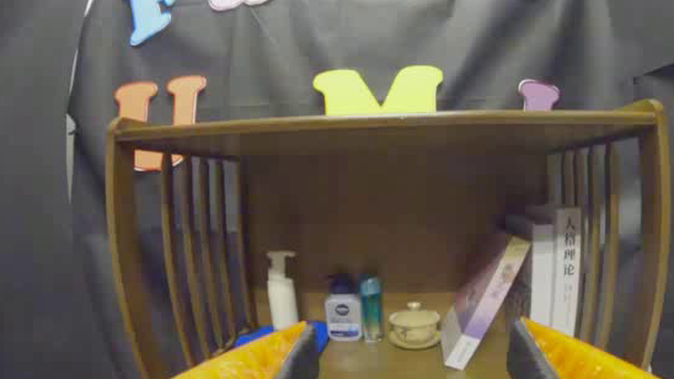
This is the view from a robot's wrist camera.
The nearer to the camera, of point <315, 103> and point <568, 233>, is point <568, 233>.
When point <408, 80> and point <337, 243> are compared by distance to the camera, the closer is point <337, 243>.
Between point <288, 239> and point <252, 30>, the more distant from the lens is point <252, 30>.
